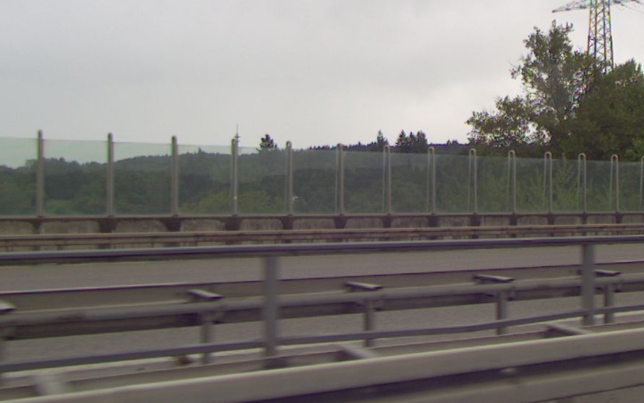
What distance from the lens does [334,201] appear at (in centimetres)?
2793

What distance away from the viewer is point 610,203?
34.1 metres

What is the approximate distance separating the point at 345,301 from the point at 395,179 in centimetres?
2294

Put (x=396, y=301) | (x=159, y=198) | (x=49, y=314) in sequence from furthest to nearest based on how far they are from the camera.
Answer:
(x=159, y=198) → (x=396, y=301) → (x=49, y=314)

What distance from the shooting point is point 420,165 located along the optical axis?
29.3 m

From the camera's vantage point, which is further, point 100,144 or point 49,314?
point 100,144

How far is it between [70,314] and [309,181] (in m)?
22.4

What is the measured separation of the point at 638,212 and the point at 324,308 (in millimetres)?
31544

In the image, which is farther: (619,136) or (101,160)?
(619,136)

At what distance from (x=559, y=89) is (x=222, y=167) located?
1702 inches

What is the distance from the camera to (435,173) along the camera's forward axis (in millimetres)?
29723

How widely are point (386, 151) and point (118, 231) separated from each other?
33.9ft

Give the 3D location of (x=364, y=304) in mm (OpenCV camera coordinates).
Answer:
(345, 788, 6159)

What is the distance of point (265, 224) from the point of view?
82.5ft

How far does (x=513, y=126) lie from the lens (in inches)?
2625

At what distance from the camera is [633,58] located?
68284 mm

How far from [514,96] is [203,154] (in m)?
46.8

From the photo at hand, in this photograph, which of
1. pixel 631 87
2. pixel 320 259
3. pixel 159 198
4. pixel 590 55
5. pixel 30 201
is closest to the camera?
pixel 320 259

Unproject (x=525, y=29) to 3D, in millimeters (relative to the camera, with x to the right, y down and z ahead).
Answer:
(17438, -14136, 64151)

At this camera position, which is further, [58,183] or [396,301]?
[58,183]

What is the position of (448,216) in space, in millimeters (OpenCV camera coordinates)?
(4973, 568, 29748)

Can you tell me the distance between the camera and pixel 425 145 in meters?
29.7

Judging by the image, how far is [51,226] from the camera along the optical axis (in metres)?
23.5
